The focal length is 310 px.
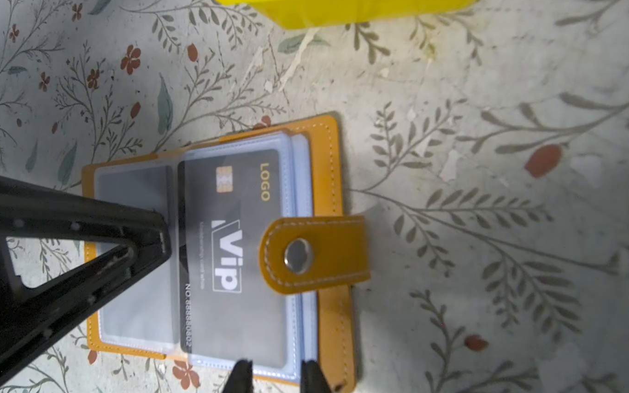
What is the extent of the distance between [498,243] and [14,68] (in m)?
0.338

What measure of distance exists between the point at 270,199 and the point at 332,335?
0.057m

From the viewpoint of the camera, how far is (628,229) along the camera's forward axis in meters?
0.101

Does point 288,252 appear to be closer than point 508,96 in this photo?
Yes

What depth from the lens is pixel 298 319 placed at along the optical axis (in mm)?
125

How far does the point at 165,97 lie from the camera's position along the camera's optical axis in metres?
0.164

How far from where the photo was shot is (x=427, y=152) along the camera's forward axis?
120 millimetres

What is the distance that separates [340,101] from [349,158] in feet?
0.074

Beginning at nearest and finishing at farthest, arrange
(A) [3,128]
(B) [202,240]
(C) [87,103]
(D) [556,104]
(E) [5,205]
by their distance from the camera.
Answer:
(E) [5,205], (D) [556,104], (B) [202,240], (C) [87,103], (A) [3,128]

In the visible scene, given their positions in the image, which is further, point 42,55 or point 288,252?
point 42,55

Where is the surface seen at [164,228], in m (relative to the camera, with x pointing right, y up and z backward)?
(-0.061, -0.012, -0.118)

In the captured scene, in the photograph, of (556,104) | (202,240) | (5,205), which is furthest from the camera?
(202,240)

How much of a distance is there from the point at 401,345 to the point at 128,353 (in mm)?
145

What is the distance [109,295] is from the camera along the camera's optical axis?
4.24 inches

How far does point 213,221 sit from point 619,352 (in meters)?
0.144

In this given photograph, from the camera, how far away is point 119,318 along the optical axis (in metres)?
0.159

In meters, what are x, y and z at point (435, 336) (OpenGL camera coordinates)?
(0.043, -0.048, -0.117)

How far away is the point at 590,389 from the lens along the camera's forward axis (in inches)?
4.05

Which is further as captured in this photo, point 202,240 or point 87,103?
point 87,103

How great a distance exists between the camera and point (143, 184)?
15.5 centimetres

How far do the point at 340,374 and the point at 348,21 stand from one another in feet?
0.432

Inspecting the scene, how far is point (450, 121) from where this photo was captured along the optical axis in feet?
0.386

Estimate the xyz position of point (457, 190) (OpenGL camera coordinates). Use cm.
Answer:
(4.9, 0.2, -11.6)
